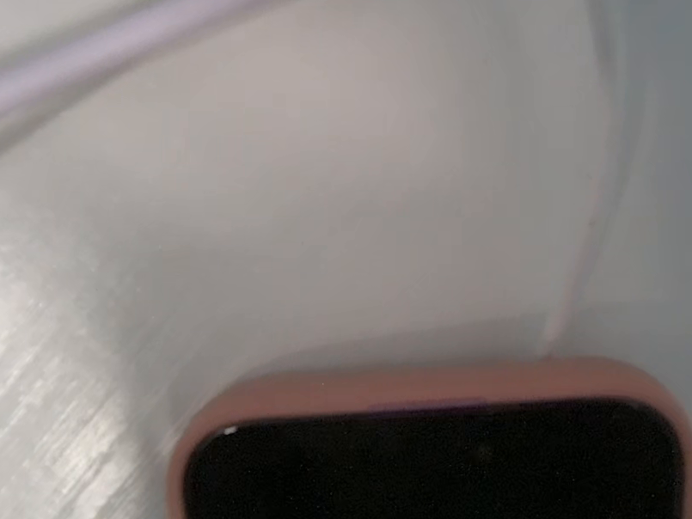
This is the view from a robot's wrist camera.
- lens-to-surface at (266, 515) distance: 82 mm
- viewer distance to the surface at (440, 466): 78 mm
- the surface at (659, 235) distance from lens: 80 mm
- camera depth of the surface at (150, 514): 91 mm
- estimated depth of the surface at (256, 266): 83 mm
